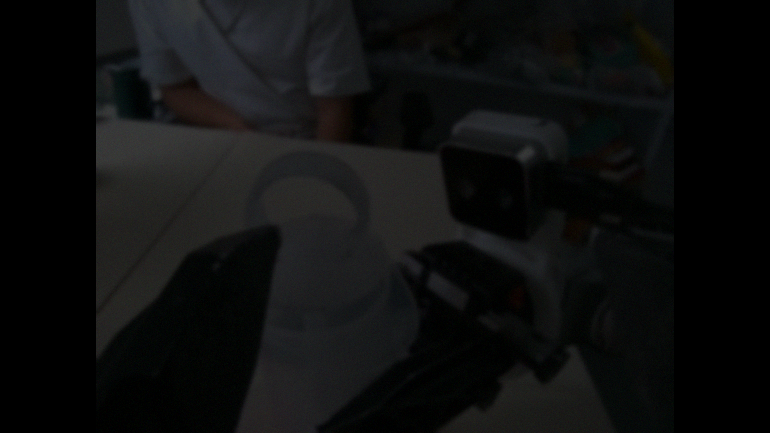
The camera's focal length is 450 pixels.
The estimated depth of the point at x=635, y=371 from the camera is 0.08 meters.
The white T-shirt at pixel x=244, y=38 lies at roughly 0.86 meters from the camera.
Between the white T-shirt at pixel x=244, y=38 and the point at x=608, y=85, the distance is 1.08 meters.
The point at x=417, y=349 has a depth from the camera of 0.17 meters.
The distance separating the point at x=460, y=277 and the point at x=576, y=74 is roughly 1.37 meters.
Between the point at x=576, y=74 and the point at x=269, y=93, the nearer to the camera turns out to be the point at x=269, y=93.
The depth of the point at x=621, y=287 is 0.09 meters.
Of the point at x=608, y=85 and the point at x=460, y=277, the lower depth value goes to the point at x=460, y=277.
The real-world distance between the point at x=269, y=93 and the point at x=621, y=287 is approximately 0.89 meters.
